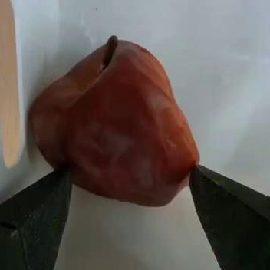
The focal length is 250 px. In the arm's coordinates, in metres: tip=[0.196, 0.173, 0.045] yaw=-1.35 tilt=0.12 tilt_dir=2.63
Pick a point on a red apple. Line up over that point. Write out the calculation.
Red apple: at (118, 127)
Where the gripper would land: (137, 177)
Error right in the picture ≈ -0.008 m
Error up in the picture ≈ 0.022 m
Picture right, in the arm's axes = (cos(yaw), sin(yaw)) = (cos(-1.35), sin(-1.35)) = (0.219, -0.976)
Picture up, in the arm's axes = (-sin(yaw), cos(yaw)) = (0.976, 0.219)
Move = error right · picture right + error up · picture up = -0.008 · (0.219, -0.976) + 0.022 · (0.976, 0.219) = (0.020, 0.013) m
Goal = tip + move = (0.196, 0.173) + (0.020, 0.013) = (0.216, 0.186) m
Length of the move = √(0.020² + 0.013²) = 0.024 m
Lined up to begin with (within 0.02 m)? 0.024 ≥ 0.02, so no
